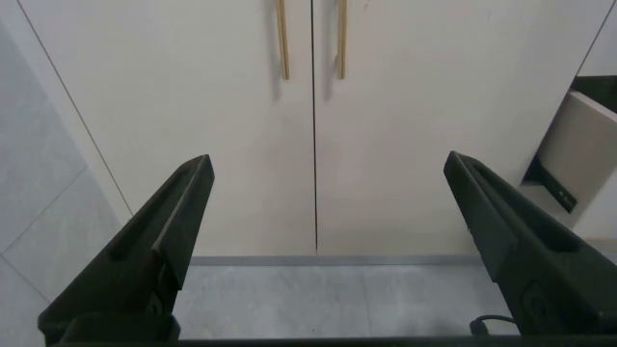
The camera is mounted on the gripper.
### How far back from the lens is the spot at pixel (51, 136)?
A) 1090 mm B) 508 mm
B

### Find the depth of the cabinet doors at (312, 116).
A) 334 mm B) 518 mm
B

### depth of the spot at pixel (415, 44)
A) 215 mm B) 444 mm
B

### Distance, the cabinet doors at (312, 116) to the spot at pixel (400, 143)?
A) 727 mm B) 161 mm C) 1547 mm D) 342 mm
B

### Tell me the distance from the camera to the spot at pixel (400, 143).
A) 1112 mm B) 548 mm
B

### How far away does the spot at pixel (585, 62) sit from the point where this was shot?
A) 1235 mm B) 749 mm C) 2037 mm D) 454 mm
D

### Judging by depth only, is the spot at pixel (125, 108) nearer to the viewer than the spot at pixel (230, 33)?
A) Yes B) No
B

